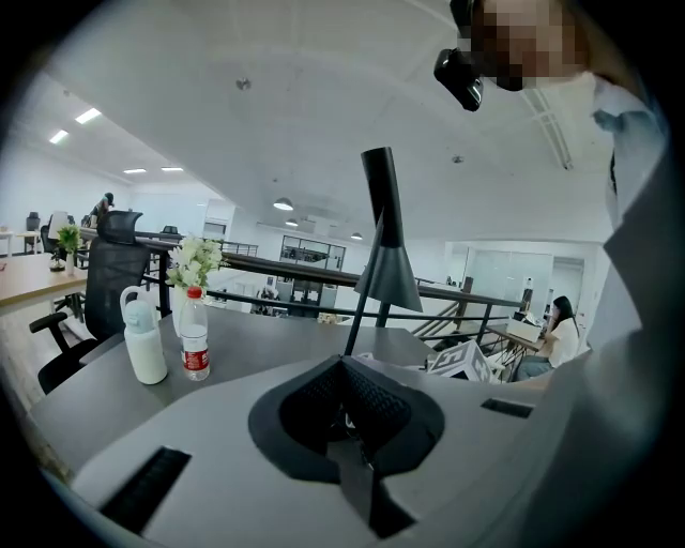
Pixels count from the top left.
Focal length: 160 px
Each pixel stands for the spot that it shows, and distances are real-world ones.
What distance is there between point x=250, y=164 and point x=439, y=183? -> 4.43 m
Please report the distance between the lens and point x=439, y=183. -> Around 3.10 m.
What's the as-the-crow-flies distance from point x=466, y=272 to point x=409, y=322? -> I get 2.75 m.
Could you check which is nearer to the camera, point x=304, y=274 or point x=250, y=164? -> Pretty sure it's point x=304, y=274.
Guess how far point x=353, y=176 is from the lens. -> 3.64 m, roughly.
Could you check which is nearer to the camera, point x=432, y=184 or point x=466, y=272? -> That's point x=432, y=184.
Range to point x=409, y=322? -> 3.05 m, roughly.
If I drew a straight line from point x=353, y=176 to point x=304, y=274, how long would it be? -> My estimate is 3.76 m.
